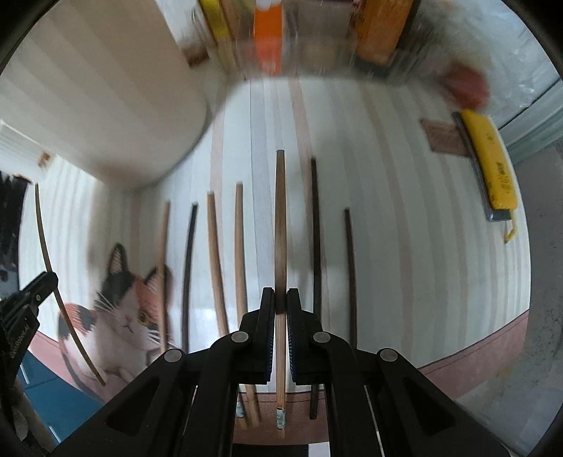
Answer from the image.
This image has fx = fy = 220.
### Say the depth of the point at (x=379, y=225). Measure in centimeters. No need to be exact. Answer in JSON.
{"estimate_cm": 17}

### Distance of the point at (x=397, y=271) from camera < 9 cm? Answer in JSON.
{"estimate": false}

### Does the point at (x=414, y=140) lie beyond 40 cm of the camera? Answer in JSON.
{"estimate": false}

